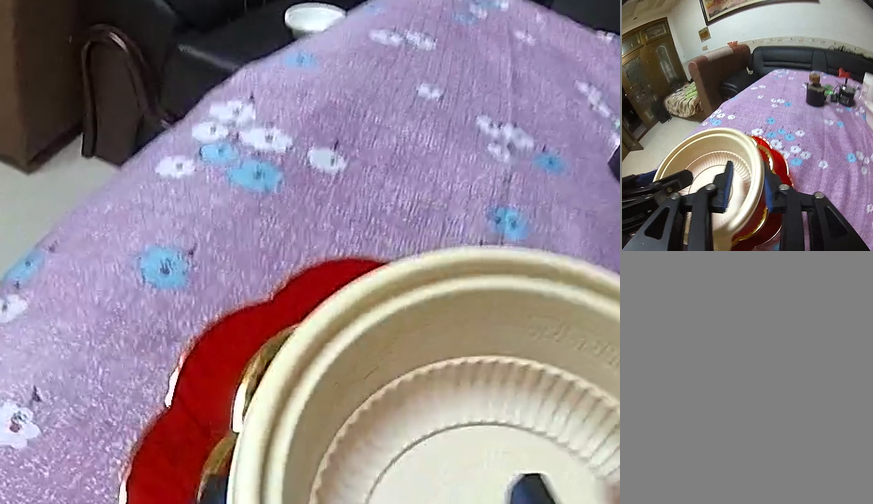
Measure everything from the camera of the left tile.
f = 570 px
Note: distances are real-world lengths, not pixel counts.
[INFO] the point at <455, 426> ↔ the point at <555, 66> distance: 0.46m
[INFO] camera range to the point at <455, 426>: 0.15m
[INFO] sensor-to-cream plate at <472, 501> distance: 0.13m
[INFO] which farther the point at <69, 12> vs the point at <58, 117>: the point at <58, 117>
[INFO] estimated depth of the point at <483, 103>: 0.40m
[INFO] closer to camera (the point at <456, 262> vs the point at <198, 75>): the point at <456, 262>
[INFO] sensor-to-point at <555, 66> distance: 0.50m
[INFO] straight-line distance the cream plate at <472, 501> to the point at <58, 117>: 1.42m
